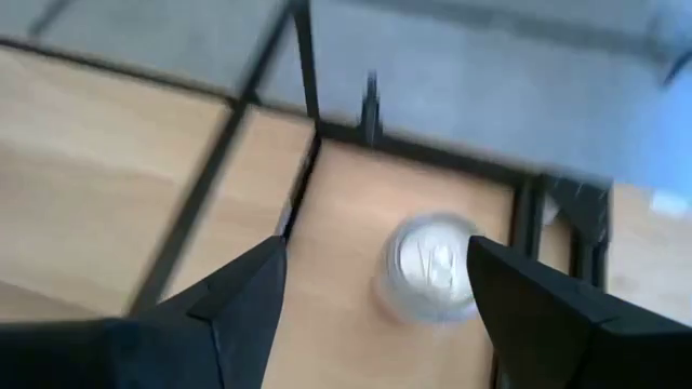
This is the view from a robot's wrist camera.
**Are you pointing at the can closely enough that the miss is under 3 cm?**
Nope

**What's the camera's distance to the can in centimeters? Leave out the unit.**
18.4

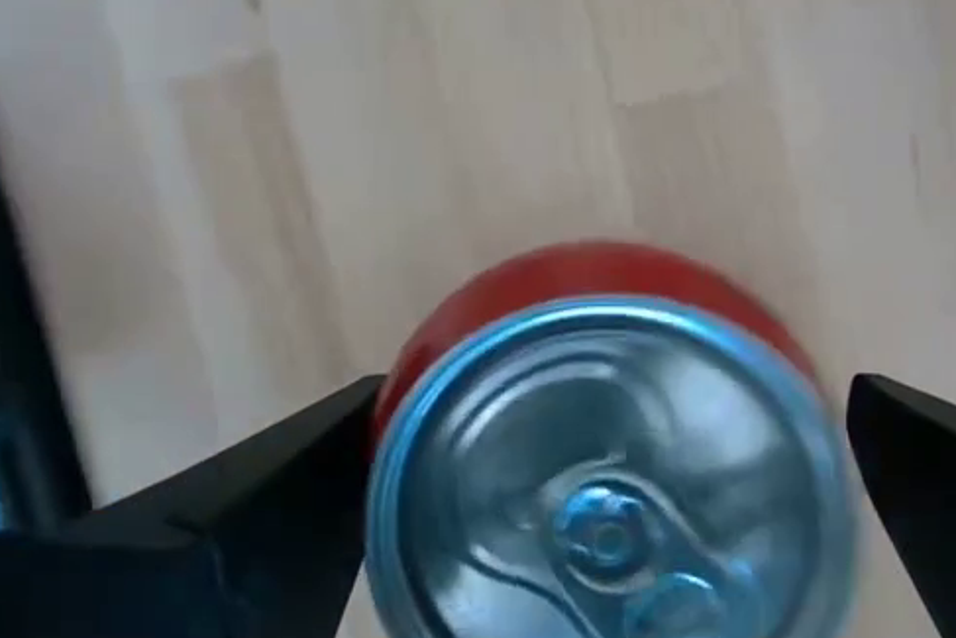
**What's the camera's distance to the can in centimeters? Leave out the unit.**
9.0

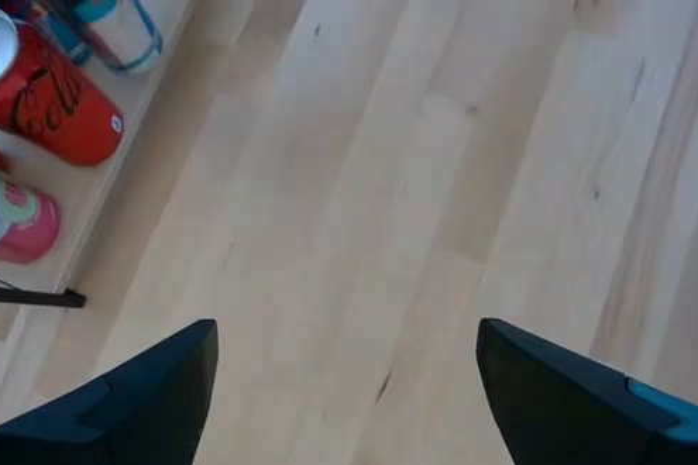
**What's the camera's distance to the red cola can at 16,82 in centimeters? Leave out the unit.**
27.4

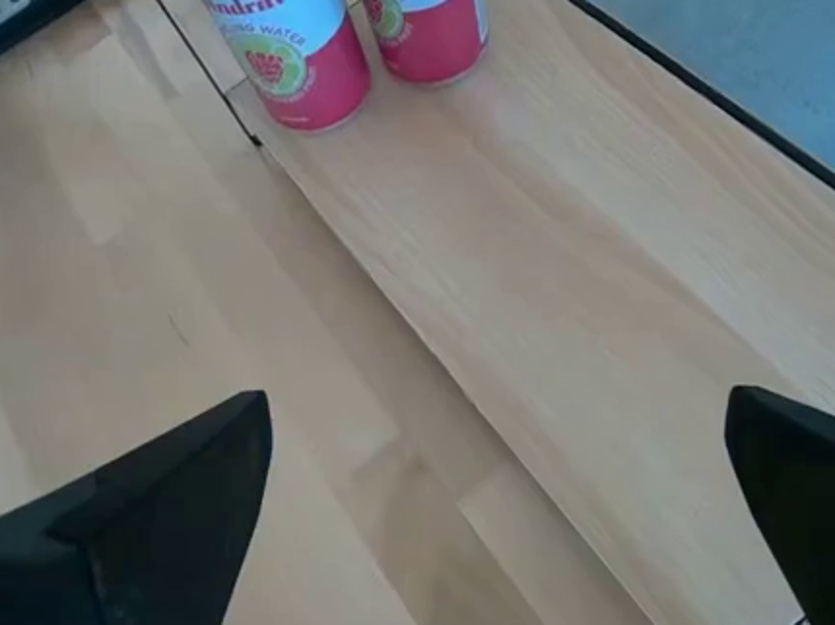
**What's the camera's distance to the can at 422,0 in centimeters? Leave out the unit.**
31.5

